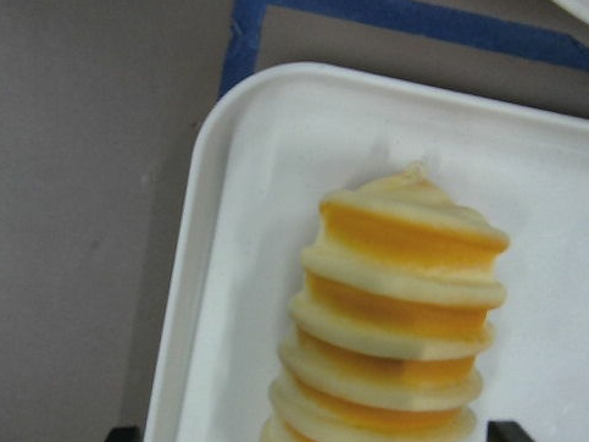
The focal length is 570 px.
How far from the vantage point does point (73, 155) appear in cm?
18.5

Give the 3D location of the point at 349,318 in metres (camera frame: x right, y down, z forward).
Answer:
(0.016, 0.029, 0.167)

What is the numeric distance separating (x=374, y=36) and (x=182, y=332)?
120mm

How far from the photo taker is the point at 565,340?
213 mm

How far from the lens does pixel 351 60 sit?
186 mm

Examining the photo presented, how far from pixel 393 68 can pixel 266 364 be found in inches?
4.43

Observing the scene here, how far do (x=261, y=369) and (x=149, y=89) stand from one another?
10.6 centimetres

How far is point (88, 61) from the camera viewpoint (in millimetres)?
179

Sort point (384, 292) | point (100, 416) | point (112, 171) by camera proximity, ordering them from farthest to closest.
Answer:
1. point (100, 416)
2. point (112, 171)
3. point (384, 292)

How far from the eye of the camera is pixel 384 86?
7.08 inches

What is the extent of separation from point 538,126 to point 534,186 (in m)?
0.02

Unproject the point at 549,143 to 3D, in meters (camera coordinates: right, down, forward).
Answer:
(0.086, -0.026, 0.195)

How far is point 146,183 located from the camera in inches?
7.48

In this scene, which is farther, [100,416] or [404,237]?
[100,416]

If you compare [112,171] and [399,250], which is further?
[112,171]

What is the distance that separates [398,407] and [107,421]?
0.11 metres

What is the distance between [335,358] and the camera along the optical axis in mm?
169

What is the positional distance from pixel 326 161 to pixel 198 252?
5.3 cm

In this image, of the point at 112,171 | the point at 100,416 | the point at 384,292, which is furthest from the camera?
the point at 100,416

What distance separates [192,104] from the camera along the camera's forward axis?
185mm

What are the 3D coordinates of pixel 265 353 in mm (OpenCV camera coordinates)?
(-11, 48, 207)

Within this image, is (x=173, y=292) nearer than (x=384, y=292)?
No

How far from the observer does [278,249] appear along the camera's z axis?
19.7 centimetres
